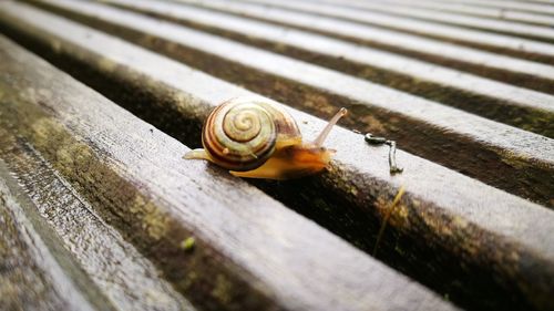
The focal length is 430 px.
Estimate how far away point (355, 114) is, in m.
0.107
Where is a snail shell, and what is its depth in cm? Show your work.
Pixel: (247, 133)
Endpoints: (202, 142), (296, 124)
Size in the image = √((296 − 202)² + (142 − 124)²) = 96 px
True size ≈ 1.9 cm
Depth = focal length × true size / size in the image = 430 × 1.9 / 96 = 8.5 cm
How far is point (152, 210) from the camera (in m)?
0.073
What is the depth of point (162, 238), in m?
0.069
